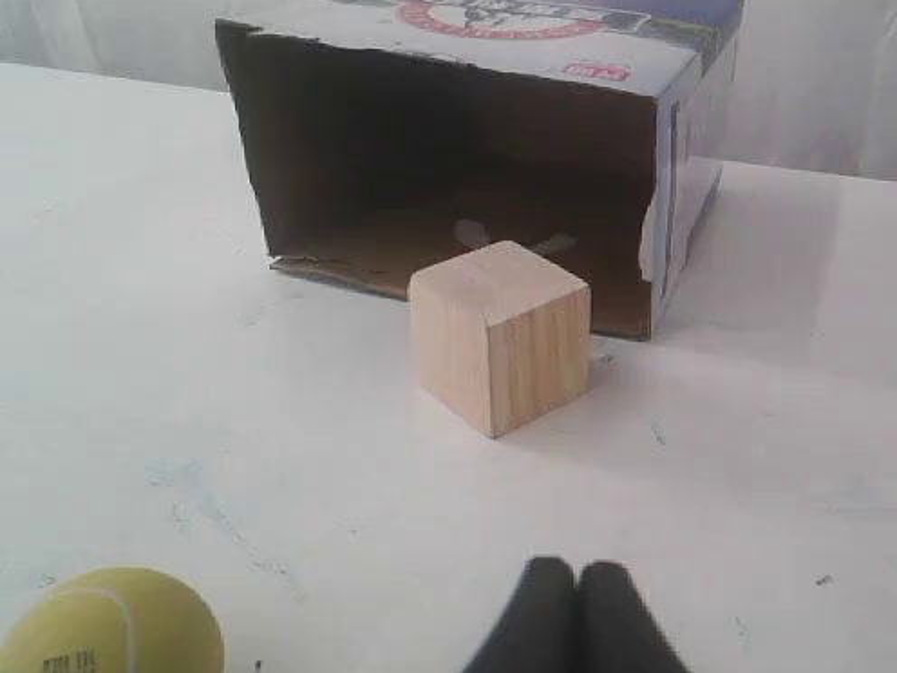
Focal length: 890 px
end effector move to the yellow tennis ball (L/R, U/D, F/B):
4.8 inches left, then 3.2 inches down, then 3.9 inches forward
